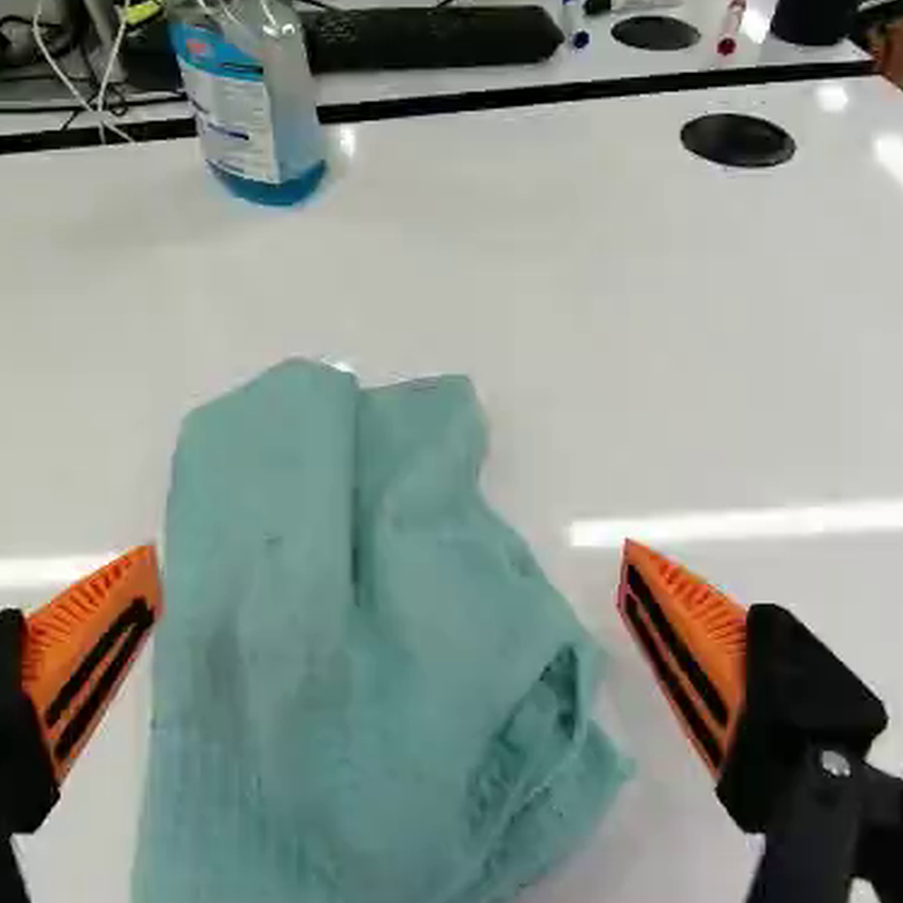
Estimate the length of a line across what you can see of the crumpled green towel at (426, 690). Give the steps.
Physical span ≈ 16.9 cm
Opposite edges: (152, 665), (597, 706)
Span in the image = sqrt((597 - 152)^2 + (706 - 665)^2) = 447 px
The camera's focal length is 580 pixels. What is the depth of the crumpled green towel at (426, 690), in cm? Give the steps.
Distance = focal length * physical span / span in the image = 580 * 16.9 / 447 = 21.9 cm
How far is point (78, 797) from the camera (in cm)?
22.4
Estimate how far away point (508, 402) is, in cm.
33.3
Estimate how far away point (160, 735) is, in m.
0.210
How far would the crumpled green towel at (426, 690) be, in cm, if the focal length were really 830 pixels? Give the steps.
Distance = focal length * physical span / span in the image = 830 * 16.9 / 447 = 31.4 cm
